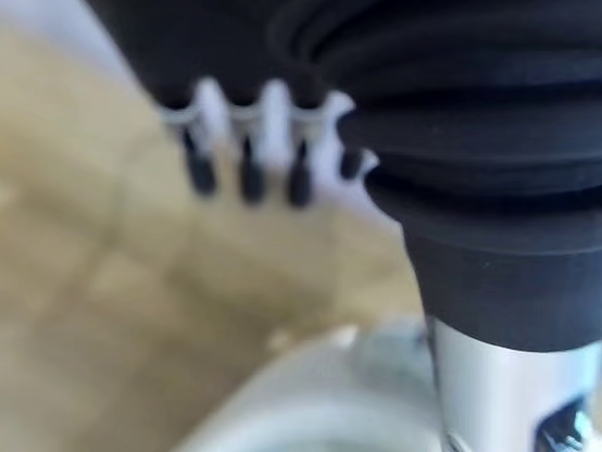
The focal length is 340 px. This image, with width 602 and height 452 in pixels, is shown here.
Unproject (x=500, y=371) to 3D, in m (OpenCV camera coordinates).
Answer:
(0.054, 0.039, 0.092)

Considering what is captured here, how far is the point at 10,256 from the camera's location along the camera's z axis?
0.206 metres

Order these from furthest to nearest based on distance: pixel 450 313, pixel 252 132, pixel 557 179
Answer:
pixel 252 132 > pixel 450 313 > pixel 557 179

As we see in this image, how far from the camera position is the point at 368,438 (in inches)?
5.63

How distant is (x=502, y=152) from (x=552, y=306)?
0.138 feet

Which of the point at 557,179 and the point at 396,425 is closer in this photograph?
the point at 557,179

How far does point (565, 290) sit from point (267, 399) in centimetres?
12.3

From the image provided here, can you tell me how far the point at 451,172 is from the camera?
0.067m

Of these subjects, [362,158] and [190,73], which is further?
[362,158]

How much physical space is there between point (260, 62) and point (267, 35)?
0.024 metres

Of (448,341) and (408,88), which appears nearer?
(408,88)

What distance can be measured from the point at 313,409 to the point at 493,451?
6.8 cm

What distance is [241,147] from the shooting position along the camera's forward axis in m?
0.149

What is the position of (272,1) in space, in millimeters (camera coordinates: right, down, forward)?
(-5, -42, 65)

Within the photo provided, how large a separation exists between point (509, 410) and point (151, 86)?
148 millimetres

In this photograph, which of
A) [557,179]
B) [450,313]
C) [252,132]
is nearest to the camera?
[557,179]

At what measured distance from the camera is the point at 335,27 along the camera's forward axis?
0.211 feet

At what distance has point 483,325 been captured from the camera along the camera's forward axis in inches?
3.37

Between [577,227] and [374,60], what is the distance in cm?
4.7

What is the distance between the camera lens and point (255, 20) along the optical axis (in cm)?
7.4

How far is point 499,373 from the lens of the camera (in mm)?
94

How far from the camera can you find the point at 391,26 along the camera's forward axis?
0.193 ft

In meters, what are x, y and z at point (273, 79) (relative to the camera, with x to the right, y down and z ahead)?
(-0.008, -0.044, 0.105)
